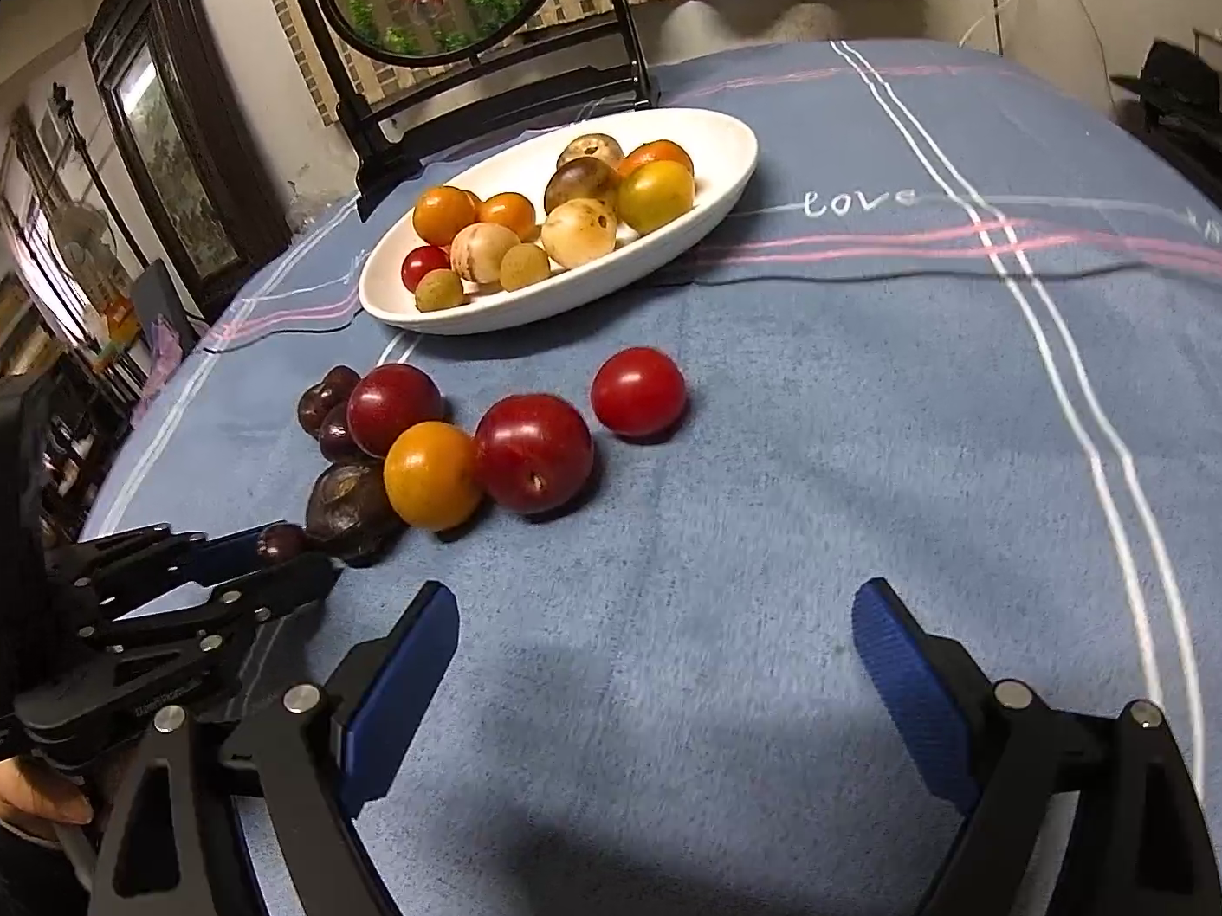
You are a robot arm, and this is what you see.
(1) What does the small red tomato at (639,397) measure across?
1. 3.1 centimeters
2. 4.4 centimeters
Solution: 1. 3.1 centimeters
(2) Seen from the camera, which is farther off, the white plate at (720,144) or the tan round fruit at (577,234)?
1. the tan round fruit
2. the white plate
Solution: 2. the white plate
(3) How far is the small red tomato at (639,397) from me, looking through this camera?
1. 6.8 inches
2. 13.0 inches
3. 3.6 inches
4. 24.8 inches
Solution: 1. 6.8 inches
